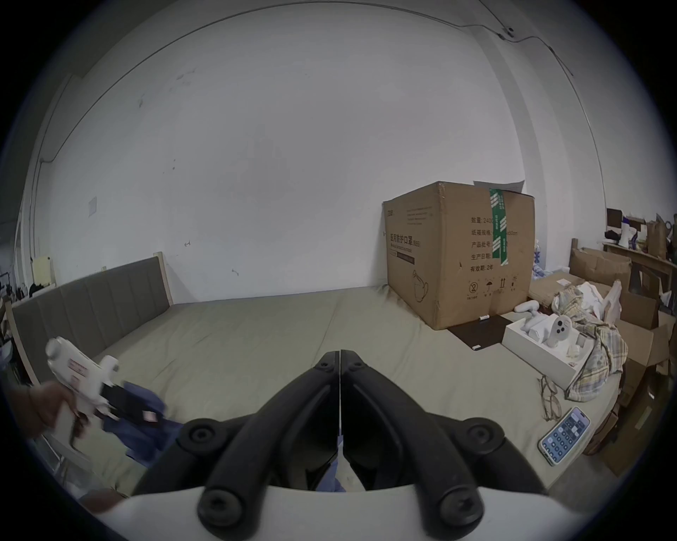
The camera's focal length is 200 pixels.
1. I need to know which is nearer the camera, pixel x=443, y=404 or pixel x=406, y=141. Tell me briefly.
The closer one is pixel x=443, y=404.
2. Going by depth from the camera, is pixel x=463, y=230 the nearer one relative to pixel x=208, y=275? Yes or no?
Yes.
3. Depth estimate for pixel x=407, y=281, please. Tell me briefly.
I'd say 88.8cm.
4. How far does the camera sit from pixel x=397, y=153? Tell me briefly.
About 106.4cm from the camera.
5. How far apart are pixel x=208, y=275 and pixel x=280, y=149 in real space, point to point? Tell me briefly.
Roughly 89.8cm in a straight line.
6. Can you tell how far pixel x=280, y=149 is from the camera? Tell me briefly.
Looks like 100.6cm.
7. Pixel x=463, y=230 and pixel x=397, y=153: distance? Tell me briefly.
Close to 78.0cm.
